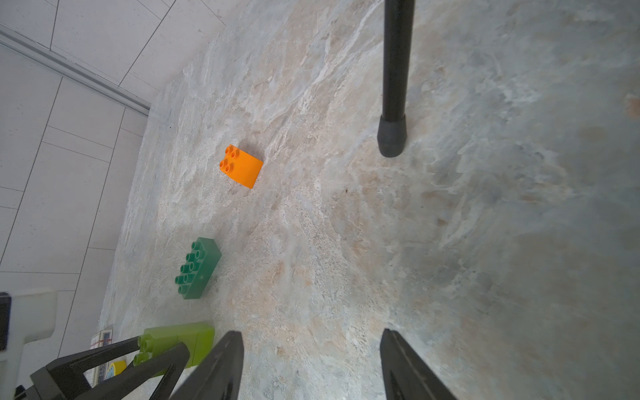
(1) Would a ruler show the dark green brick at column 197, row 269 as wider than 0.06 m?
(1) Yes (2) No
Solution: 2
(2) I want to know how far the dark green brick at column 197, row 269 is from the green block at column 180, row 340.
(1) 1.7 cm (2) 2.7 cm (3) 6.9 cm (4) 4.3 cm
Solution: 3
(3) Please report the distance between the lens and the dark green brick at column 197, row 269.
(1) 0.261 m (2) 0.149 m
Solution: 1
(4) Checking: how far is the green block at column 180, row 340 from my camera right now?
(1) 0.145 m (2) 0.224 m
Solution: 2
